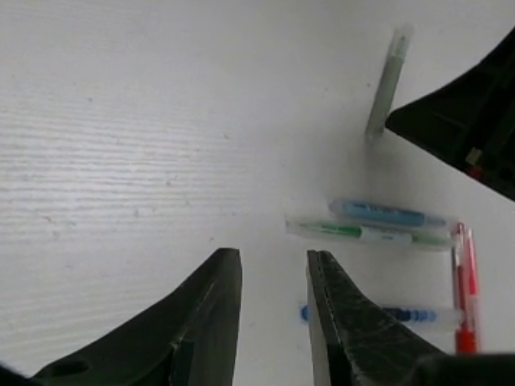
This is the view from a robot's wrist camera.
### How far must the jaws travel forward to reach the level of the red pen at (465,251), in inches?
6.4 inches.

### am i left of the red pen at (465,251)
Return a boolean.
True

